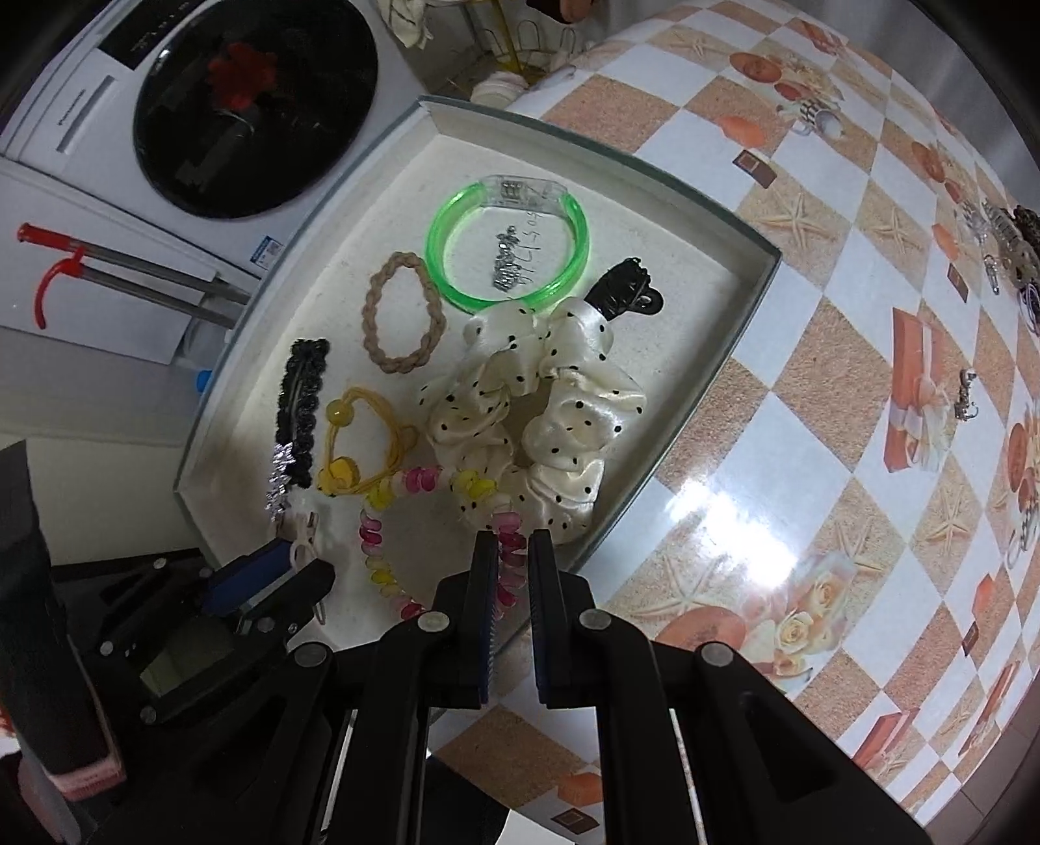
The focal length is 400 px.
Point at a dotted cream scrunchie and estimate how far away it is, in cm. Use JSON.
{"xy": [514, 350], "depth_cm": 12.5}
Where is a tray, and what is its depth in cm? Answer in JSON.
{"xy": [713, 268], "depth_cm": 15.9}
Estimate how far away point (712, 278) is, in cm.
15.9
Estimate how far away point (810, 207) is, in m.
0.147
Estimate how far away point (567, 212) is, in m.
0.162
